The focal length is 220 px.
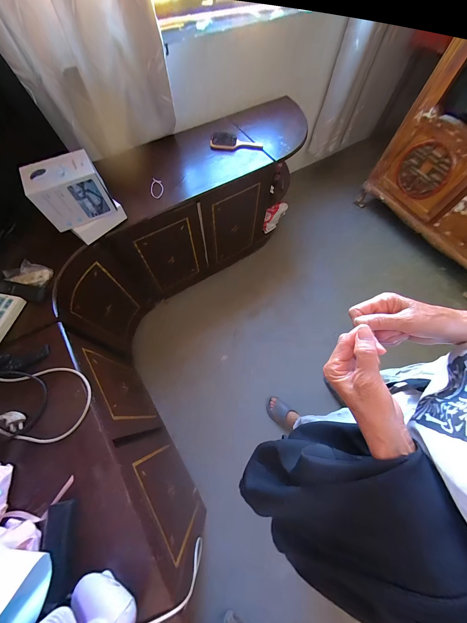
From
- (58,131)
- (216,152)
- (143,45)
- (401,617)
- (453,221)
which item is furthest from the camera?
(453,221)

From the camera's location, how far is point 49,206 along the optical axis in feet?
2.118

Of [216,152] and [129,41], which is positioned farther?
[216,152]

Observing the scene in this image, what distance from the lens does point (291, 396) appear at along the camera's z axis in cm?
151.4

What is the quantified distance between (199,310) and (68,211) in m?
0.883

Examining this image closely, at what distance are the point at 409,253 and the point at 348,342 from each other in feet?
6.608

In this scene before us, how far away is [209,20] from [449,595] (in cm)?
134.8

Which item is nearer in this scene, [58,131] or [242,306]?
[58,131]

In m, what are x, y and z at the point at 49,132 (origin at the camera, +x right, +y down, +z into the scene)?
(-0.657, -0.637, 0.792)

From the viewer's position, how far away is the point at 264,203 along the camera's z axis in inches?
58.70

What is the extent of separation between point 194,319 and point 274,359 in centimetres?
60.9

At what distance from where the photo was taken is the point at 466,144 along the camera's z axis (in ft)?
4.097

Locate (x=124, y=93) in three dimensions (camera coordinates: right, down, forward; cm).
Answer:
(-39.4, -78.5, 80.3)

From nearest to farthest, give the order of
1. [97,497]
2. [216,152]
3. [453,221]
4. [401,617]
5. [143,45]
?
[401,617]
[97,497]
[143,45]
[216,152]
[453,221]

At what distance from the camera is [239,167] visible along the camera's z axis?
3.435ft

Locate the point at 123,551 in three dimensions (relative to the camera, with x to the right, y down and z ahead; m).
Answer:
(-0.249, 0.542, 0.499)

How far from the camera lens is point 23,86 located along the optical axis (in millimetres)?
688

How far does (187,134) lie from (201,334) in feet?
3.515

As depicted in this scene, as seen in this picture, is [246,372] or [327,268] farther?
[327,268]

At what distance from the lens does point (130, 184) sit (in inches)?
47.14

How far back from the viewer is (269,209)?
1.522 m

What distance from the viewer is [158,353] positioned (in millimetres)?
1373

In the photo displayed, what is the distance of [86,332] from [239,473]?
46.64 inches
